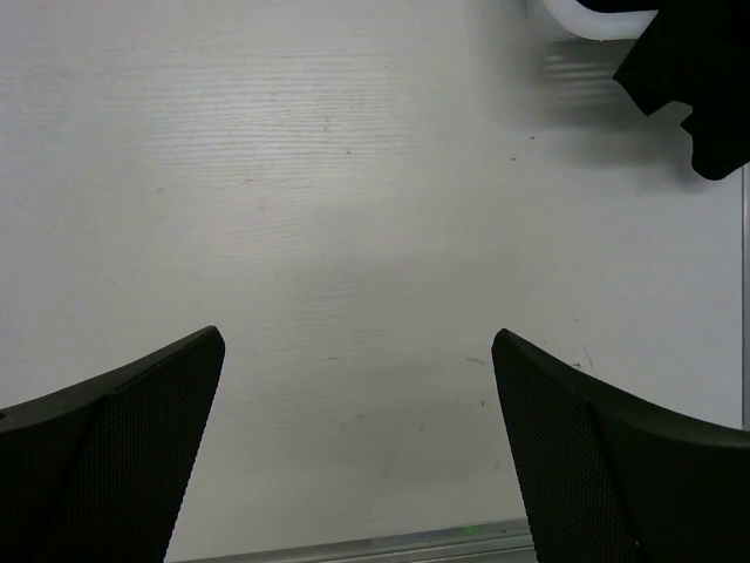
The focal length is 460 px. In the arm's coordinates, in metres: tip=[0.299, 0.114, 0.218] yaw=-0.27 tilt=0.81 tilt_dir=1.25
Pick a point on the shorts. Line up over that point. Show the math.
Shorts: pixel (703, 70)
Spot straight below the gripper: (353, 289)
Error right in the image ≈ 0.195 m
Error up in the image ≈ 0.130 m
Image right, in the arm's axes = (cos(yaw), sin(yaw)) = (cos(-0.27), sin(-0.27)) = (0.964, -0.267)
Image up, in the arm's axes = (-sin(yaw), cos(yaw)) = (0.267, 0.964)
Move = error right * image right + error up * image up = 0.195 * (0.964, -0.267) + 0.130 * (0.267, 0.964) = (0.223, 0.073) m
Target = tip + move = (0.299, 0.114) + (0.223, 0.073) = (0.522, 0.187) m
Distance to move = sqrt(0.223^2 + 0.073^2) = 0.235 m
Lined up before the move (within 0.02 m)? 0.235 >= 0.02, so no
